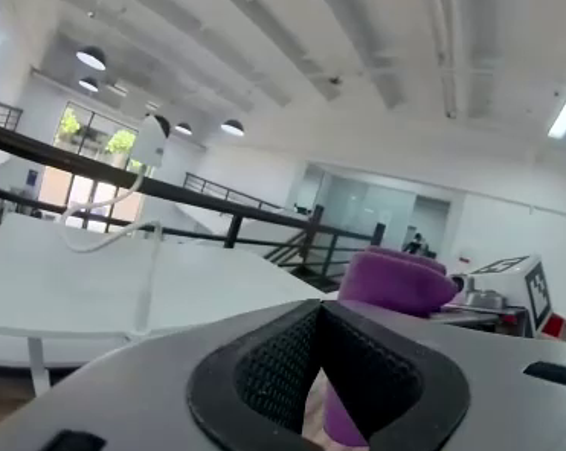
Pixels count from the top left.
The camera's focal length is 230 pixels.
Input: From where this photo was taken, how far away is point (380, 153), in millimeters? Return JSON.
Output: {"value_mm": 4163}
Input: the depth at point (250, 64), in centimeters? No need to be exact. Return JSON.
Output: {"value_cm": 455}
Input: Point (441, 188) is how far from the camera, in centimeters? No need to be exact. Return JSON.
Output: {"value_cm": 336}
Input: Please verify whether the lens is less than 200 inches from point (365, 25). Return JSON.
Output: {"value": true}
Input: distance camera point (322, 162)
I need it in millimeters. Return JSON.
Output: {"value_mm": 5062}
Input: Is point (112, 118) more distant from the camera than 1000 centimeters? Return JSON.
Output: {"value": false}
